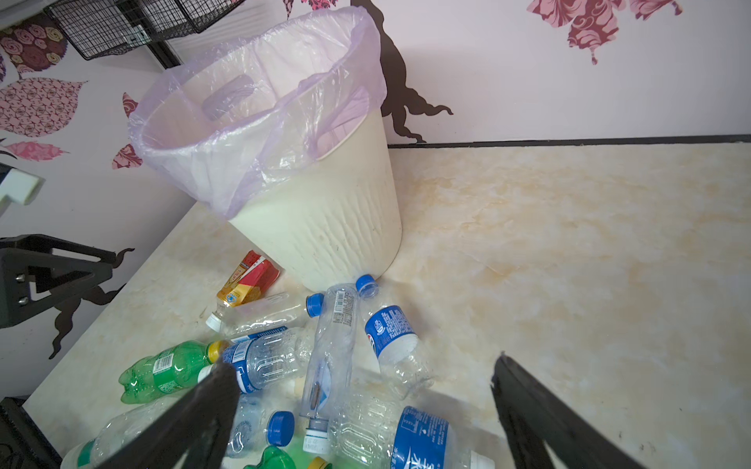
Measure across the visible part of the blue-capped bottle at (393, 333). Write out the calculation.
Actual size ≈ 5.4 cm
Edge pixels: (370, 342), (411, 327)
Size in the image = √((411 - 370)² + (342 - 327)²) = 44 px
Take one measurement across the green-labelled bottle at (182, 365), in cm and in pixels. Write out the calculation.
Actual size ≈ 14.8 cm
Edge pixels: (124, 387), (221, 352)
Size in the image = √((221 - 124)² + (387 - 352)²) = 103 px
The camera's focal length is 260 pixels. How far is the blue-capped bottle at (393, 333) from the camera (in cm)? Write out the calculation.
Distance from the camera = focal length × actual size / size in the image = 260 × 5.4 / 44 = 31.9 cm
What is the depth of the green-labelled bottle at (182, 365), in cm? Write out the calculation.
Distance from the camera = focal length × actual size / size in the image = 260 × 14.8 / 103 = 37.4 cm
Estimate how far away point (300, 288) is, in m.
0.470
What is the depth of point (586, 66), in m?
0.431
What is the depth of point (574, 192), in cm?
41.7
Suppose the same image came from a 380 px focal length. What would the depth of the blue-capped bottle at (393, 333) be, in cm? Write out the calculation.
Distance from the camera = focal length × actual size / size in the image = 380 × 5.4 / 44 = 46.6 cm
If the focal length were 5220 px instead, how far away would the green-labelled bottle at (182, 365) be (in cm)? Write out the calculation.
Distance from the camera = focal length × actual size / size in the image = 5220 × 14.8 / 103 = 750.1 cm
